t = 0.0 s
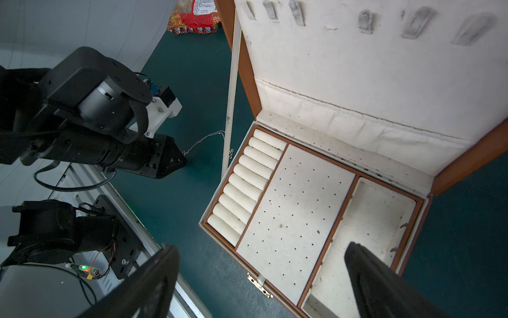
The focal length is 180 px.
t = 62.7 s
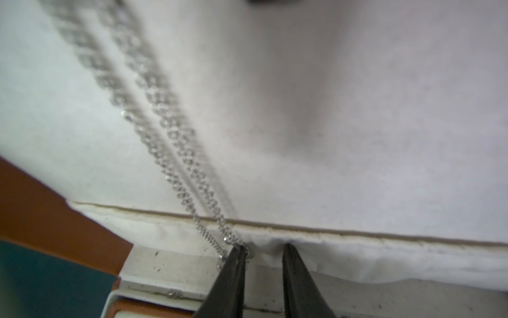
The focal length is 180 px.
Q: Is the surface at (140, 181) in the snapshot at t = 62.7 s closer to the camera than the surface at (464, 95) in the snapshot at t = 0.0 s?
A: yep
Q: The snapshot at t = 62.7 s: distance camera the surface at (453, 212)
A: 6 cm
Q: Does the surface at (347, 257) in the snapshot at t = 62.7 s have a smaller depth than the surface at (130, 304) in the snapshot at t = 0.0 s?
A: nope
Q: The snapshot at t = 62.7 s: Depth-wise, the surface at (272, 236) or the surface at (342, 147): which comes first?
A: the surface at (342, 147)
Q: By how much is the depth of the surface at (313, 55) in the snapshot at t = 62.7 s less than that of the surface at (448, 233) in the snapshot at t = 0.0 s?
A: 18 cm
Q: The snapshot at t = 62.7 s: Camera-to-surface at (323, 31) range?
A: 3 cm
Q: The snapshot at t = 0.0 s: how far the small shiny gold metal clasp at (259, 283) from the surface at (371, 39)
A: 24 cm
